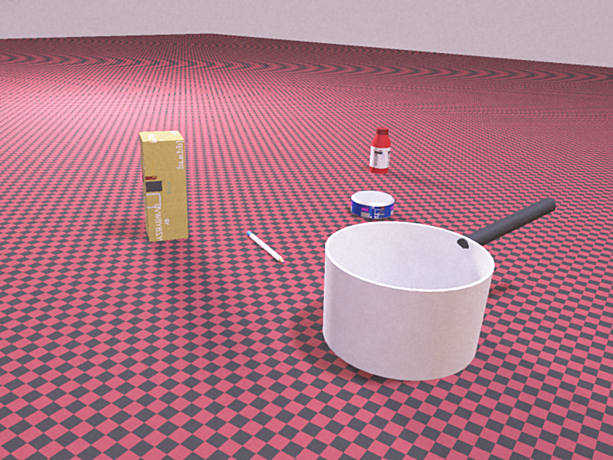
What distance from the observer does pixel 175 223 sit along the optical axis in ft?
3.156

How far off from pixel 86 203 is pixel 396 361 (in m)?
0.760

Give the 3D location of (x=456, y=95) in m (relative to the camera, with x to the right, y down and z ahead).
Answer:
(0.731, -0.657, 2.747)

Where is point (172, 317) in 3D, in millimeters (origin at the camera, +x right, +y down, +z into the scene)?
(-175, 114, 737)

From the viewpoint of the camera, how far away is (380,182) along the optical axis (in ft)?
4.382

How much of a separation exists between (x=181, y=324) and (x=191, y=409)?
16.5 cm

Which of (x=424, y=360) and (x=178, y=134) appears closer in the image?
(x=424, y=360)

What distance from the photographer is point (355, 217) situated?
3.647 feet

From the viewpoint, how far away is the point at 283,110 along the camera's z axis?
7.167 ft

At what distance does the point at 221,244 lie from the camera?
0.960m

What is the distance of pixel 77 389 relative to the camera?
0.595m

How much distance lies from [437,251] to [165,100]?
5.800ft

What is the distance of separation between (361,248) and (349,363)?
0.173 m

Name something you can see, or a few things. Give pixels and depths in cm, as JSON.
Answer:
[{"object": "pencil", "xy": [265, 247], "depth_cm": 94.2}, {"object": "can", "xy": [372, 205], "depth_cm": 108.7}, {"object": "box", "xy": [164, 185], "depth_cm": 93.1}, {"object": "pot", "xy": [407, 317], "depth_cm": 60.0}]

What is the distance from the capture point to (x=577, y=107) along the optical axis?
2.541 metres

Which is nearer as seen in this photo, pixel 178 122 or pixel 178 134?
pixel 178 134

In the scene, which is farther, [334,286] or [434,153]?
[434,153]

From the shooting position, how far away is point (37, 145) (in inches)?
60.29
